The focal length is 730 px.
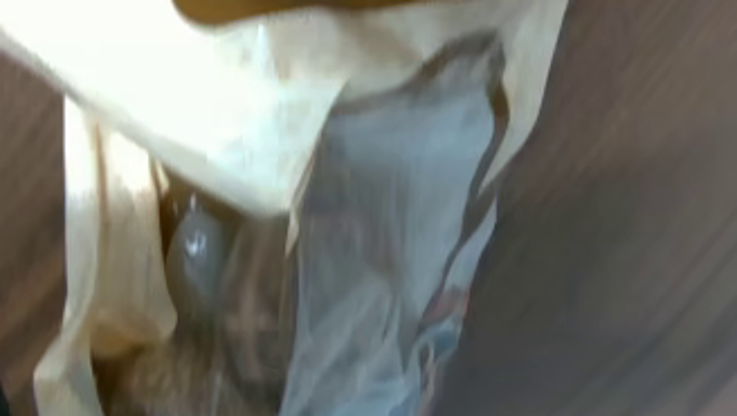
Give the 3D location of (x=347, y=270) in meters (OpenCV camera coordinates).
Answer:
(-0.005, 0.013, 0.155)

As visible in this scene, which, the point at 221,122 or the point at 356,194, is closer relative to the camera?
the point at 221,122

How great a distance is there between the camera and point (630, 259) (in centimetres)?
25.2

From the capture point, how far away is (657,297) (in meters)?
0.27

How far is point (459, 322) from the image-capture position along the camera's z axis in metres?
0.23

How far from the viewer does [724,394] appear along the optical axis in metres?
0.32

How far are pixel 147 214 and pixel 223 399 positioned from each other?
44 millimetres

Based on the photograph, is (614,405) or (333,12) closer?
(333,12)

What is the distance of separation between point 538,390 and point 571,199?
0.08 m

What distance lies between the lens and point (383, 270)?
169 mm

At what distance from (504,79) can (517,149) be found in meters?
0.03

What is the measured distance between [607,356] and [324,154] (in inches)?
7.13

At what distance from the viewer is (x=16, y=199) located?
0.519 feet

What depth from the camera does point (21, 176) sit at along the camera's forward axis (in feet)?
0.51

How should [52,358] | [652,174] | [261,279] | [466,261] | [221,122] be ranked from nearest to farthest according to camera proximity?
[221,122] → [261,279] → [52,358] → [466,261] → [652,174]

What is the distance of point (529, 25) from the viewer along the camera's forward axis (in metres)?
0.18

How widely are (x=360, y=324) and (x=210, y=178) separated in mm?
55

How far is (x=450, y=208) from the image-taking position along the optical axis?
0.644 feet

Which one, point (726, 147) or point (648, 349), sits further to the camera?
point (648, 349)

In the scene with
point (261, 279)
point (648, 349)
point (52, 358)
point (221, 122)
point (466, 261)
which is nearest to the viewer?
point (221, 122)

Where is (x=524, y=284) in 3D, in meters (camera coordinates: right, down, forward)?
(0.050, 0.024, 0.236)

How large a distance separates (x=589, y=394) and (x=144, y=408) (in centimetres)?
18.1

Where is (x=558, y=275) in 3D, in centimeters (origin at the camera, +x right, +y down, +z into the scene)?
(6.2, 2.2, 24.1)
